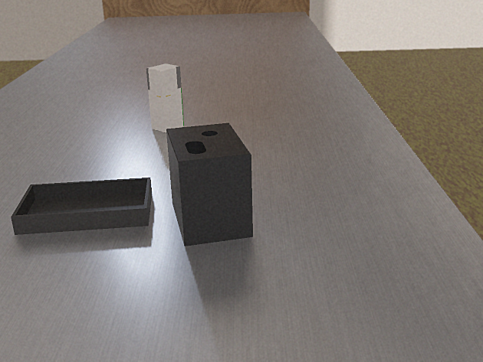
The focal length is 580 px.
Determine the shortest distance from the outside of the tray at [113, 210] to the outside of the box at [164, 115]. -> 0.153 m
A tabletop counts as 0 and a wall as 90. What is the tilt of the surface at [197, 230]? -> 90°
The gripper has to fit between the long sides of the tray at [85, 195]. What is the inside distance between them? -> 0.053 m
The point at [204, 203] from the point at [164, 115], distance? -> 0.246 m
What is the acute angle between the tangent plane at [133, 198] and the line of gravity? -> 90°
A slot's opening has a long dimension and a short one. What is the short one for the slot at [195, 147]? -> 0.012 m
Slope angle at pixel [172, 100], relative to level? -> 90°
